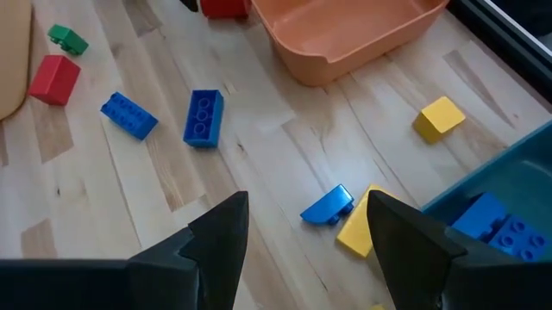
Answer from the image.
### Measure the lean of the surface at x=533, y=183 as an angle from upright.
Approximately 87 degrees

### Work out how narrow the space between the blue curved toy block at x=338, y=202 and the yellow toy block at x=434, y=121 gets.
Approximately 101 millimeters

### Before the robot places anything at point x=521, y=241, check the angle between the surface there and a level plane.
Approximately 6 degrees

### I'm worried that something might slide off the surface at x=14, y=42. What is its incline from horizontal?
Approximately 82 degrees

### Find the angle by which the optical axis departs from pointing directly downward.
Approximately 21 degrees

